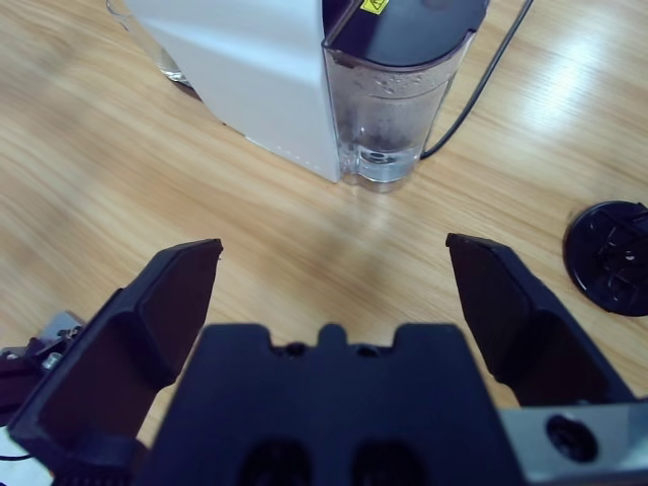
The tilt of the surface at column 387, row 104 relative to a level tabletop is 84 degrees.
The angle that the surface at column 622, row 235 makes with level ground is 2 degrees.
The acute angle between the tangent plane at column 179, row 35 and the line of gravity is 5 degrees.
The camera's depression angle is 74 degrees.
